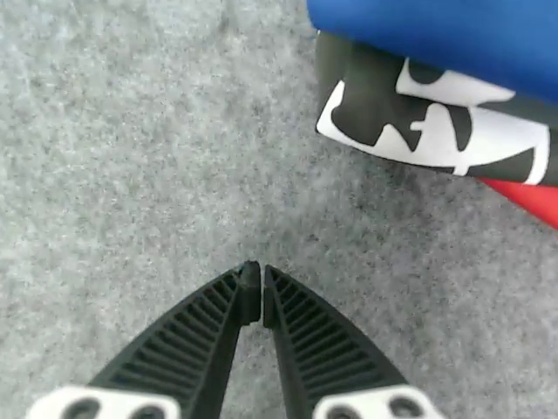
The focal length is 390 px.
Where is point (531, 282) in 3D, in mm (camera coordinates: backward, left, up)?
(-131, -85, -25)

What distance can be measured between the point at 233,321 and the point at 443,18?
3.49 inches

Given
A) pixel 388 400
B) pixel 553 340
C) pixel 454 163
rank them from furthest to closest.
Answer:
pixel 553 340 → pixel 454 163 → pixel 388 400

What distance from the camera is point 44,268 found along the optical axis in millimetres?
136

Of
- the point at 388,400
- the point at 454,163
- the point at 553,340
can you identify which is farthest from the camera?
the point at 553,340

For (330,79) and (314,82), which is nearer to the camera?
(330,79)

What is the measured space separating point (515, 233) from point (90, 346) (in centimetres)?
14.8

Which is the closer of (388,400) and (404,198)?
(388,400)

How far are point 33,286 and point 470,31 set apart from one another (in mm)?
148

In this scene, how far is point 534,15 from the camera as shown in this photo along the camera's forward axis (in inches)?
2.99

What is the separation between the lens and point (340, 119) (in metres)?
0.105

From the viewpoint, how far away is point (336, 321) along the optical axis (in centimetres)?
10.1

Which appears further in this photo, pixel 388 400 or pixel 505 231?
pixel 505 231

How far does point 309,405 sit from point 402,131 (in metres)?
0.068

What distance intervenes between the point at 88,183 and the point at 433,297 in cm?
12.4

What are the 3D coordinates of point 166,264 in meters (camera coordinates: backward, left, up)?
(-0.135, 0.038, -0.020)

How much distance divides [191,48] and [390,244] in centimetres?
9.8

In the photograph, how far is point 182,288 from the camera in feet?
0.441

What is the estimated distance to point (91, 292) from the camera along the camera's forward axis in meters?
0.135

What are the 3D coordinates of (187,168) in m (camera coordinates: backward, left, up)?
(-0.138, 0.031, 0.013)

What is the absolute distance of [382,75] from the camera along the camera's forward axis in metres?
0.098

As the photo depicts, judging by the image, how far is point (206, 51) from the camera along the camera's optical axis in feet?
0.462

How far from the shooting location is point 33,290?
0.136m
